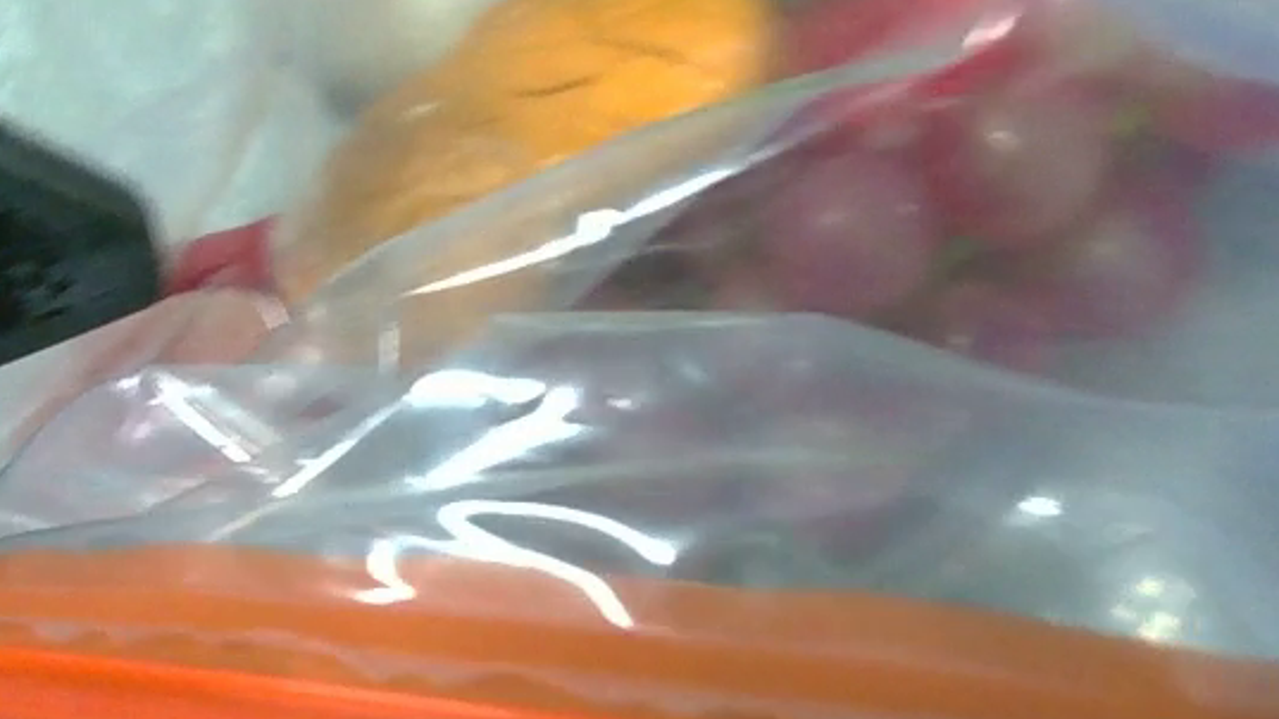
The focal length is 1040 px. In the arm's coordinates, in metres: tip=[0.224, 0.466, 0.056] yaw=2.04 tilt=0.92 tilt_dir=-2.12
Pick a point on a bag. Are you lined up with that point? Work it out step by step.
Bag: pixel (1165, 467)
Spot straight below the gripper: (639, 536)
Offset right in the image ≈ 0.081 m
Offset up in the image ≈ 0.018 m
Image right, in the arm's axes = (cos(yaw), sin(yaw)) = (cos(2.04), sin(2.04)) = (-0.452, 0.892)
Image up, in the arm's axes = (-sin(yaw), cos(yaw)) = (-0.892, -0.452)
Move = offset right * image right + offset up * image up = 0.081 * (-0.452, 0.892) + 0.018 * (-0.892, -0.452) = (-0.053, 0.064) m
Goal = tip + move = (0.224, 0.466) + (-0.053, 0.064) = (0.171, 0.530) m
Length of the move = sqrt((-0.053)^2 + 0.064^2) = 0.083 m
Lined up (within 0.02 m)? 0.083 >= 0.02, so no
